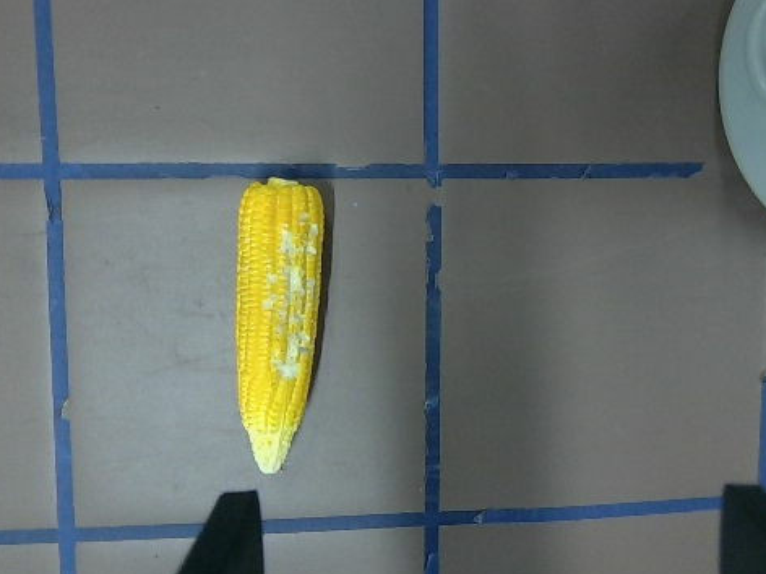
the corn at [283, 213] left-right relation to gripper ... left
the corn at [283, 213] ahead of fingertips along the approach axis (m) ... 0.292
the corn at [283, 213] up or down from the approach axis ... up
